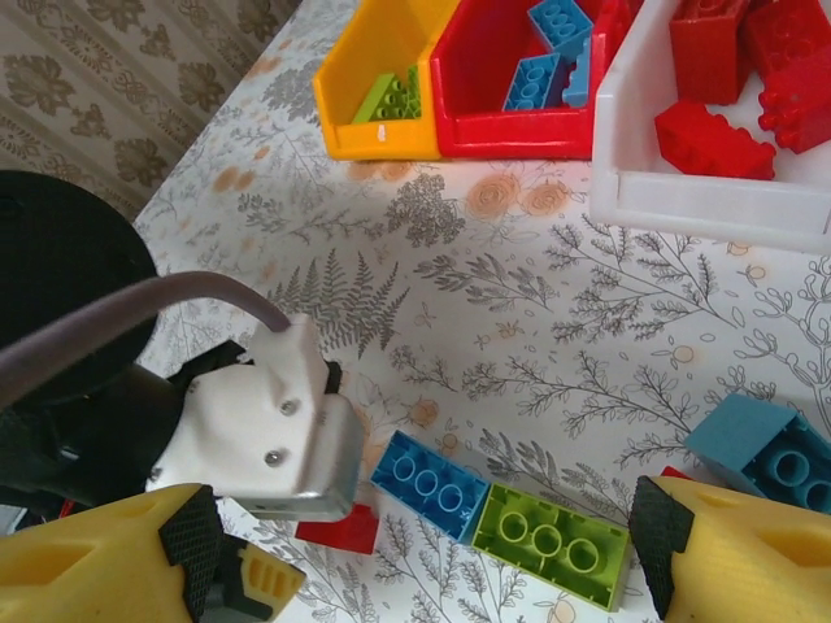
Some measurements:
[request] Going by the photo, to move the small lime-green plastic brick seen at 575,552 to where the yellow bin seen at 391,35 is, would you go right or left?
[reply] left
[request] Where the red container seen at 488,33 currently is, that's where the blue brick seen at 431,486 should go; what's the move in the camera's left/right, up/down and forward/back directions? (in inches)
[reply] right: 1.8 inches / up: 11.7 inches / forward: 4.4 inches
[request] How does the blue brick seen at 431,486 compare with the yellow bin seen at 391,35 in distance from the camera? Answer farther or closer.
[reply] closer
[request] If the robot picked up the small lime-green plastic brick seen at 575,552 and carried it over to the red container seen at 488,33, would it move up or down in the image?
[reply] up
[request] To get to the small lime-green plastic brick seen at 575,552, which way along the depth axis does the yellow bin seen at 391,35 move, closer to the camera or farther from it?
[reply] closer
